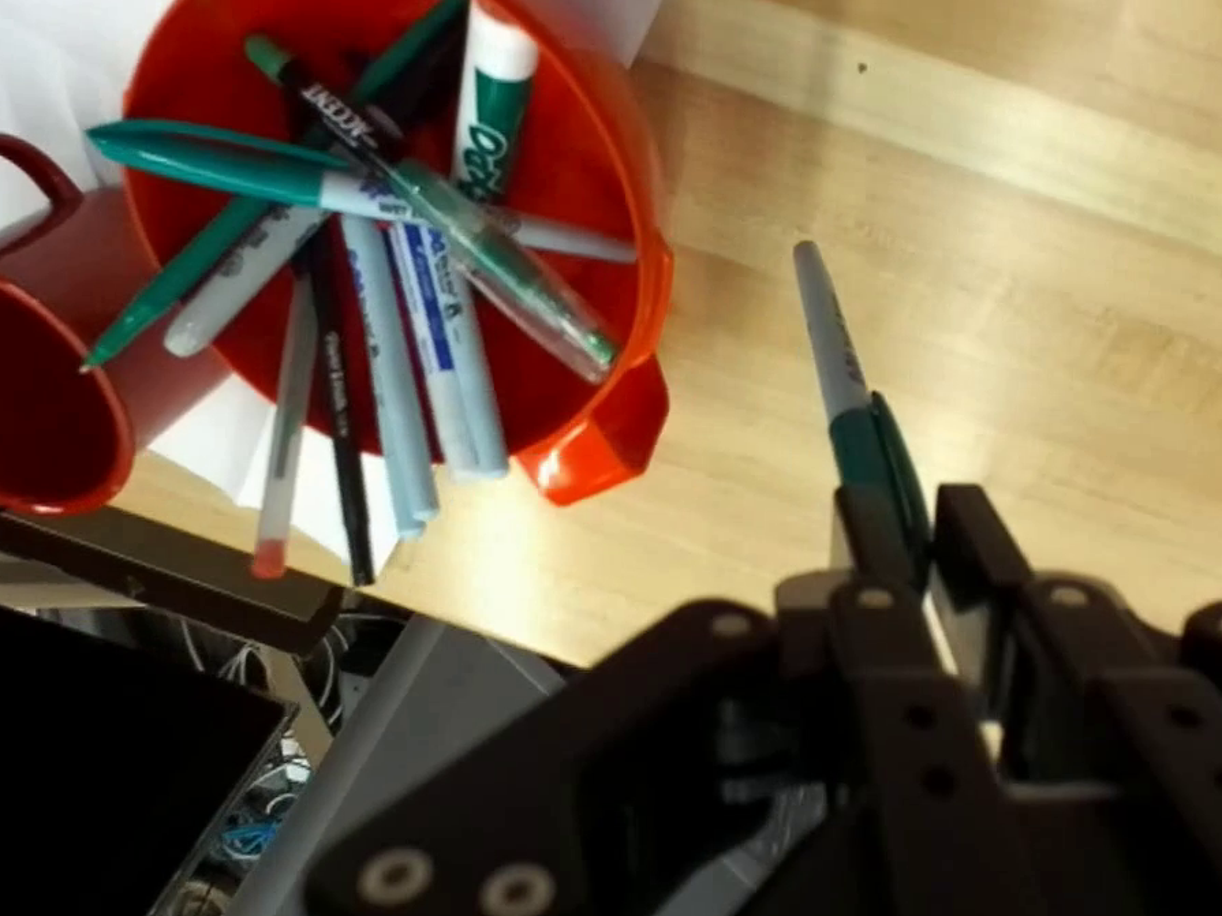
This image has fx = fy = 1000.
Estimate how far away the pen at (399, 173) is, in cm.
25.8
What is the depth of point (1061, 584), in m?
0.130
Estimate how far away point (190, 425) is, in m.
0.399
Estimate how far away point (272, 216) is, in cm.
27.0
